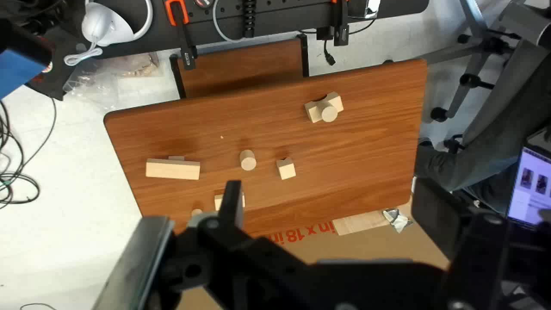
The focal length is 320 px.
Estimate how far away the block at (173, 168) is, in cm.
54.9
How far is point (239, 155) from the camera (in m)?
0.619
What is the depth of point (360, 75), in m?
0.582
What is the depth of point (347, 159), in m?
0.673
